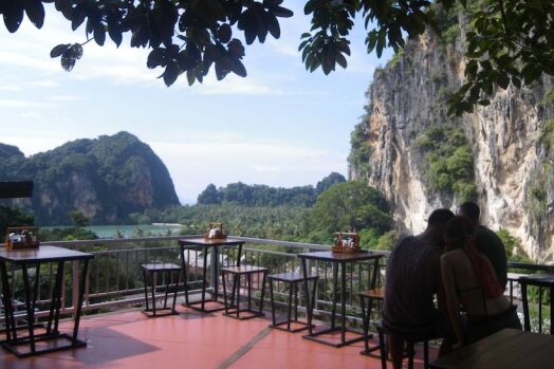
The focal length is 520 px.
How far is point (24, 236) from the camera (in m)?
4.910
